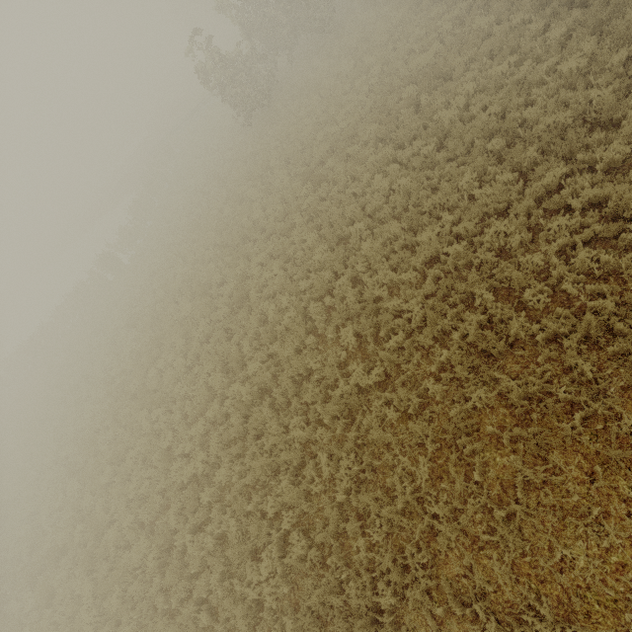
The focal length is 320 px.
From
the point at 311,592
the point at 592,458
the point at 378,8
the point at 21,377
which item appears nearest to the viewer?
the point at 592,458

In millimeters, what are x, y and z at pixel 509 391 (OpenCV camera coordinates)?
(3842, 1503, 6289)

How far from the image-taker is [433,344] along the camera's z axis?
25.1 feet

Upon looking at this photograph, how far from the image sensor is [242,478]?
920 centimetres

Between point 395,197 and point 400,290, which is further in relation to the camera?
point 395,197

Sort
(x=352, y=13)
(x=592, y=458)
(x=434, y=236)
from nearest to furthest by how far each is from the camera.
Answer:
(x=592, y=458) < (x=434, y=236) < (x=352, y=13)

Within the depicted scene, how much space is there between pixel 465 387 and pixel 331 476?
12.5 ft

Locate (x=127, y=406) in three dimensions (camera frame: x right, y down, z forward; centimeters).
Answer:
(-892, 428, 1498)

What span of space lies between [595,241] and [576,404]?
3491mm

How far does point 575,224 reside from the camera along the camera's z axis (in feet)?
22.5

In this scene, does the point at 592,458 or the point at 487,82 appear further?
the point at 487,82

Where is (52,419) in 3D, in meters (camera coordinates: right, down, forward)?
(-16.73, 6.56, 20.09)

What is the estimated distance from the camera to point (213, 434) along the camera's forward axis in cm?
1042

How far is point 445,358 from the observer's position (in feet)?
23.4

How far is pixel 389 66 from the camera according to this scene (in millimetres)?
14383

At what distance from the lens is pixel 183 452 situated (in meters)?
11.4

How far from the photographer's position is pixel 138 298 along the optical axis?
790 inches

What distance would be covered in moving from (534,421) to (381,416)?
300 cm

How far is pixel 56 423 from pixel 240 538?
1744 cm

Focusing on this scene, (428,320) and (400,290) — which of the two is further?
(400,290)

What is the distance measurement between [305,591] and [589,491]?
18.1 ft
